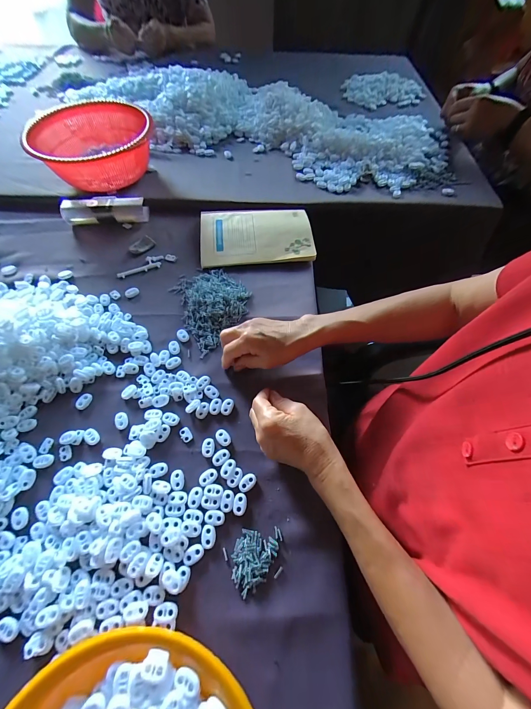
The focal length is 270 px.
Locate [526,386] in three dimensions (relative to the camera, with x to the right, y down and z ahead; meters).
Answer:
(0.192, 0.024, 0.200)

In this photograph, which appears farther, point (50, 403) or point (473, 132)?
point (473, 132)

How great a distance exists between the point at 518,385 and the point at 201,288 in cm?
40.4

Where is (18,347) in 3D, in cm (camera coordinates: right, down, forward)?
(-33.4, -1.0, 36.9)

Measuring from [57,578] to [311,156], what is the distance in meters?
0.844

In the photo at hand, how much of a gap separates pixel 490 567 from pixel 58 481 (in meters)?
0.427

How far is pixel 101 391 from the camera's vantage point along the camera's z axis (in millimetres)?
385

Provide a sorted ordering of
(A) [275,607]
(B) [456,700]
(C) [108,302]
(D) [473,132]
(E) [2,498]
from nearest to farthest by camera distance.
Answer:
1. (B) [456,700]
2. (A) [275,607]
3. (E) [2,498]
4. (C) [108,302]
5. (D) [473,132]

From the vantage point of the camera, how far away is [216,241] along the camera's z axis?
510mm

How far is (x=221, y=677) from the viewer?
231mm

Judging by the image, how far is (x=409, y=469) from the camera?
11.24 inches

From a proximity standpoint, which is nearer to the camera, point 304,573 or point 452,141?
point 304,573

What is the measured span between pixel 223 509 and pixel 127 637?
0.125 metres

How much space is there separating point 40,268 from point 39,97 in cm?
77.9

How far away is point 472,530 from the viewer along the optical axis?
20.7 centimetres

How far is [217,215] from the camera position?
546 millimetres

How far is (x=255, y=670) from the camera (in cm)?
25.6

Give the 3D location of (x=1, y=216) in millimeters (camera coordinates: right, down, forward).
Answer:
(-545, -284, 558)

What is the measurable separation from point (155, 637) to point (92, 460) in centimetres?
19.3

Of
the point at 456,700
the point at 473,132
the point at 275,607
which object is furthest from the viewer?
the point at 473,132

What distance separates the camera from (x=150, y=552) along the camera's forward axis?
292 mm

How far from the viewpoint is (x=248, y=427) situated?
14.17 inches

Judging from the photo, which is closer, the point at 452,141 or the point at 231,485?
the point at 231,485
